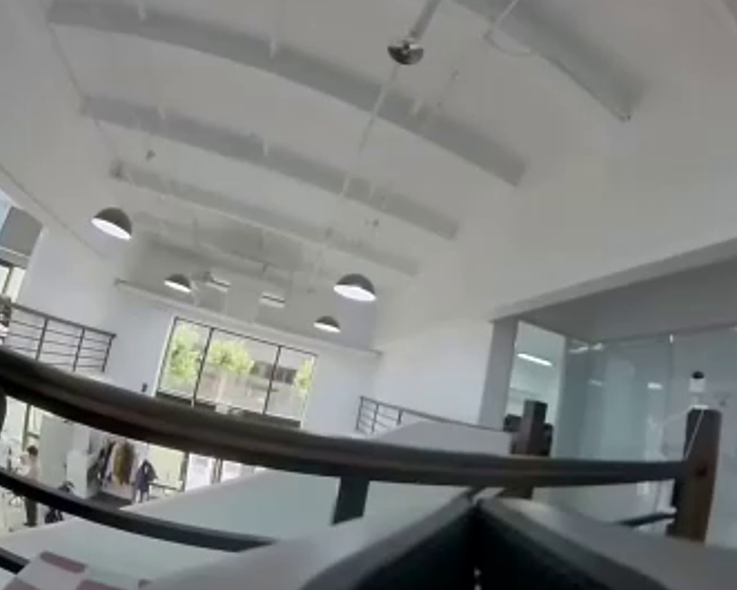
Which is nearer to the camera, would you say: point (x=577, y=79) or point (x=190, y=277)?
The closer one is point (x=577, y=79).
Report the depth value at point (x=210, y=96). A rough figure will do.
Its depth is about 3.4 m.
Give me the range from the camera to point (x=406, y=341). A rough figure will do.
Depth: 5.4 m.
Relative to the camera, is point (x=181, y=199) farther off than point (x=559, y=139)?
yes
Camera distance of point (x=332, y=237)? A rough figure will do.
5.1 m from the camera.
